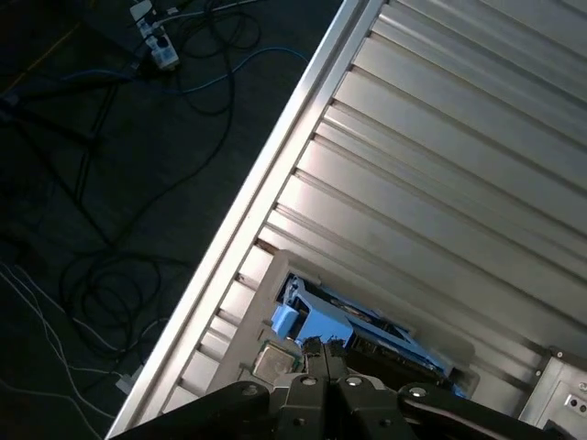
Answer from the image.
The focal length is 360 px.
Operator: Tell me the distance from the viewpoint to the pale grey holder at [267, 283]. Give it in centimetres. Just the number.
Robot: 35.1
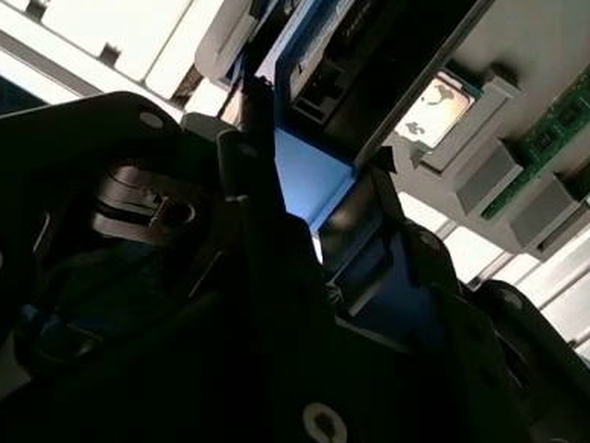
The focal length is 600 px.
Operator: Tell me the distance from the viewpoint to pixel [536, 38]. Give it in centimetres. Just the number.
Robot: 27.0
